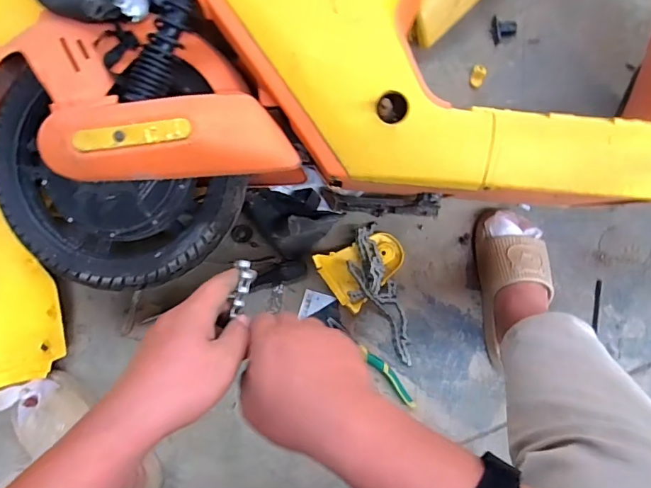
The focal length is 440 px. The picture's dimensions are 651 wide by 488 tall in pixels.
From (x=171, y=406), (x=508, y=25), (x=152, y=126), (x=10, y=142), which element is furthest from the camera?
(x=508, y=25)

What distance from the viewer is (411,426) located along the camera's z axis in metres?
0.264

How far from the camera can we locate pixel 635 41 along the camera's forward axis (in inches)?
33.51

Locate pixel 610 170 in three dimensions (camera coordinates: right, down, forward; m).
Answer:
(0.367, -0.095, 0.553)

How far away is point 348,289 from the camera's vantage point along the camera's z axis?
0.759 m

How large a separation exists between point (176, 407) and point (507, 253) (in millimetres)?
590

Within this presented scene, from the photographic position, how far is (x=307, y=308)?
77.6 cm

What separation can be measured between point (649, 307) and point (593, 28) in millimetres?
564

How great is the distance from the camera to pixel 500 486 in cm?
24.1

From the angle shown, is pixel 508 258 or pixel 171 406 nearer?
pixel 171 406

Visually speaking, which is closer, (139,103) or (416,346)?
(139,103)

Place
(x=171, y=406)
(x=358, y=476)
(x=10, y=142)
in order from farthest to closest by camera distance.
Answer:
1. (x=10, y=142)
2. (x=171, y=406)
3. (x=358, y=476)

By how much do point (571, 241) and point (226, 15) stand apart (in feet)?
2.220

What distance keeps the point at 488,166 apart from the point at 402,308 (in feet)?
1.014

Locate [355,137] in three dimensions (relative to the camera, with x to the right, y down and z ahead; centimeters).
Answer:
(4.0, -13.9, 56.7)

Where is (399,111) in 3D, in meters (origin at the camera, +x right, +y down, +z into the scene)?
(0.094, -0.168, 0.552)

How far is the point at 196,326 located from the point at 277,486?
1.680ft

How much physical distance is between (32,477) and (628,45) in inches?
43.54

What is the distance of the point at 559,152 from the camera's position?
551 millimetres

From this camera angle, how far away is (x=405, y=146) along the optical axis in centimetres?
56.8

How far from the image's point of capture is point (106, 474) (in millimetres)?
265

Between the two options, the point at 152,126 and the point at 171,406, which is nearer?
the point at 171,406

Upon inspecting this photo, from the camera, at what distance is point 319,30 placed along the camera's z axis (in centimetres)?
54.3
